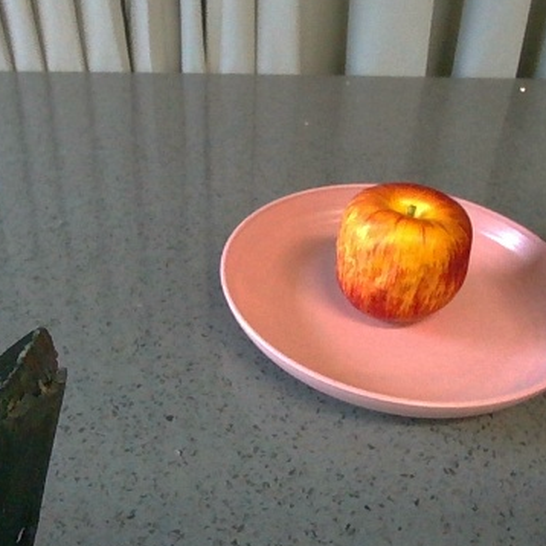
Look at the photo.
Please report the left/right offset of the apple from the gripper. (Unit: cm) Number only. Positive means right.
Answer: 6.7
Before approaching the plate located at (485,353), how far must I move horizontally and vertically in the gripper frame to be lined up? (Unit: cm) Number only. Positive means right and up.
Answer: [11.2, -14.6]
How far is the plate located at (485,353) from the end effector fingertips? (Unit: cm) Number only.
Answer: 23.8
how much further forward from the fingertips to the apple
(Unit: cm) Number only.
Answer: 16.7
